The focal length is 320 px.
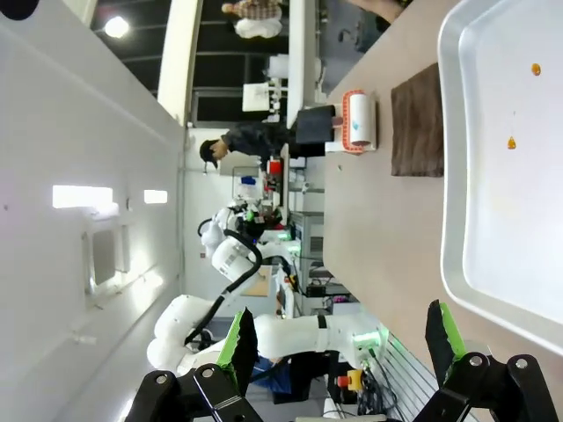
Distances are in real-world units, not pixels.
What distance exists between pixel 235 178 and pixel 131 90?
313.1 cm

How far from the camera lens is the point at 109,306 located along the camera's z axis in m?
3.01

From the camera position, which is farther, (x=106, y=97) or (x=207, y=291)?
(x=207, y=291)

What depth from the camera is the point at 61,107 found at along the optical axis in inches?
83.92

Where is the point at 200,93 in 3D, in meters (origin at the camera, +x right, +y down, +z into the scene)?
(-1.601, -2.664, 6.245)

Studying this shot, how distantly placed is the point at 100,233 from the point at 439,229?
3215mm

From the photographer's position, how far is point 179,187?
6.22 m

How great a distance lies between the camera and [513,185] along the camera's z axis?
0.862ft

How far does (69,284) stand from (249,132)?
6.506 feet

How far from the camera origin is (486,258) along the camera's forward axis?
30.4 centimetres

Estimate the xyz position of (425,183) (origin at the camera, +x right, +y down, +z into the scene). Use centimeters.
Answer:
(22.5, -5.7, 44.9)

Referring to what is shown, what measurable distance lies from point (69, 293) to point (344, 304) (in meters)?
2.29

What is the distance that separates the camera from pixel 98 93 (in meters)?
2.78

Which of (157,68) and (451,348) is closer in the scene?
(451,348)

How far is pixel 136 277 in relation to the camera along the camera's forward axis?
3.86 meters

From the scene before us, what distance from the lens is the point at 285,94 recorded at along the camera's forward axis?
489.8 cm

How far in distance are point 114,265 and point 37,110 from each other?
1903 mm

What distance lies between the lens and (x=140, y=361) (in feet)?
11.92

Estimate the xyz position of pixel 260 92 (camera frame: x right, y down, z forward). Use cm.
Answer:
(-25.6, -207.6, 492.5)

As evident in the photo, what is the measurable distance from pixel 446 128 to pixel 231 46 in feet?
22.26

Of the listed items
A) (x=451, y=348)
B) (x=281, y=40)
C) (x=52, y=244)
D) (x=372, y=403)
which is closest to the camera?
(x=451, y=348)

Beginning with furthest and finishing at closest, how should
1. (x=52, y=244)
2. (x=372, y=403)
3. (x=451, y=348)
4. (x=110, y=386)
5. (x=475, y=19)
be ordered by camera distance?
(x=110, y=386), (x=52, y=244), (x=372, y=403), (x=475, y=19), (x=451, y=348)

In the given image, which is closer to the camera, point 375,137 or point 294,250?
point 375,137
